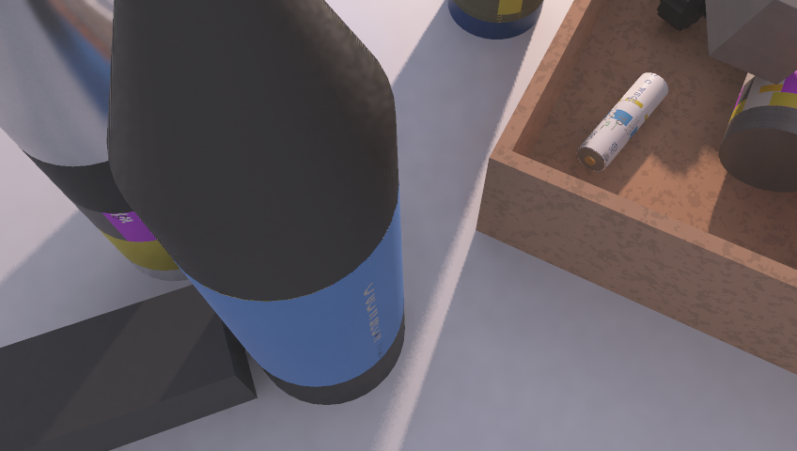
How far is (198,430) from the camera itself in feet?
1.077

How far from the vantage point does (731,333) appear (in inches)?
13.01

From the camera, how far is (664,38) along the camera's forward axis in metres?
0.422

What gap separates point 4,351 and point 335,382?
0.146 metres

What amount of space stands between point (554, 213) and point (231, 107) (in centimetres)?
20.7

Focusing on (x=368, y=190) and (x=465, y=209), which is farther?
(x=465, y=209)

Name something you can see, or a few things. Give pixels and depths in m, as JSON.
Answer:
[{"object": "battery", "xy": [622, 122], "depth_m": 0.374}]

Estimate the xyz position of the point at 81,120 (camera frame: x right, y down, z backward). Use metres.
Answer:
(-0.109, -0.036, -0.236)

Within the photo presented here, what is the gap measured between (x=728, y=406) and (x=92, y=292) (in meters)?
0.324

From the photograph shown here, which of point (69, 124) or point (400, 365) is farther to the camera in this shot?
point (400, 365)

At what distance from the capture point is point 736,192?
1.228 feet

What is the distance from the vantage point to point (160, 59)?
13.3 centimetres

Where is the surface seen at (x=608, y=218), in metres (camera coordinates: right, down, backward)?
(0.091, -0.003, -0.298)

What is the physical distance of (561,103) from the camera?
40.2cm

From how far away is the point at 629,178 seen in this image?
14.94 inches

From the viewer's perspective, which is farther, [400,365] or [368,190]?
[400,365]

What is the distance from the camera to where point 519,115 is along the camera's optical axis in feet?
1.027
